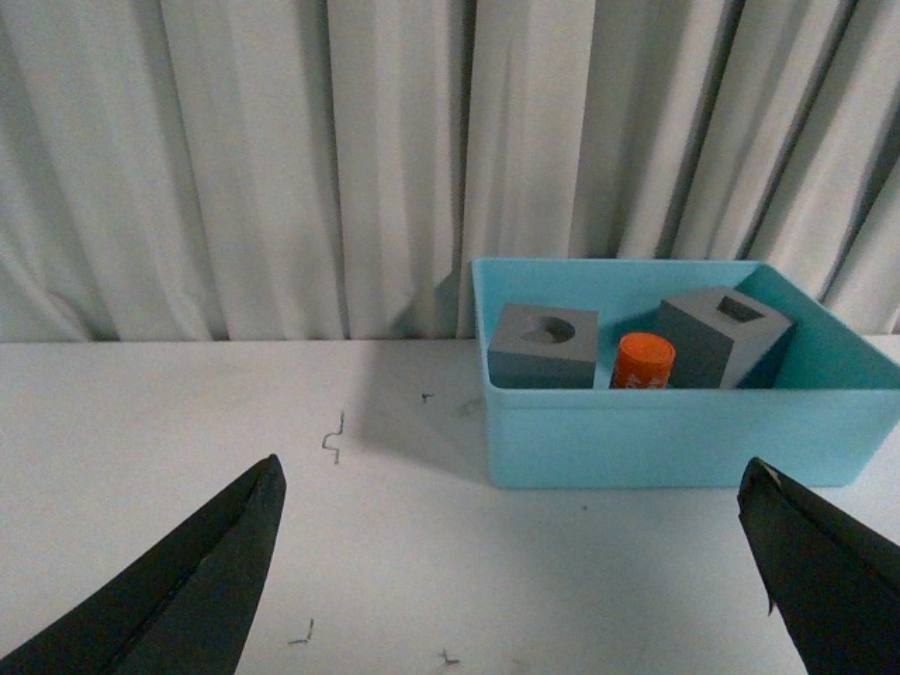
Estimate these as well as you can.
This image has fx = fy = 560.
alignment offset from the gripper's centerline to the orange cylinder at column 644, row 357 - Right by 15 cm, then down by 17 cm.
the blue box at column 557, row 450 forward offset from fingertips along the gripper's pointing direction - 24 cm.
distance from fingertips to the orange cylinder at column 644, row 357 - 39 cm.
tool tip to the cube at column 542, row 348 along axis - 32 cm.
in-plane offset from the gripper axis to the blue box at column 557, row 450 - Right by 7 cm, then down by 21 cm.
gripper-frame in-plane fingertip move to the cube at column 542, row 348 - Right by 7 cm, then down by 16 cm.
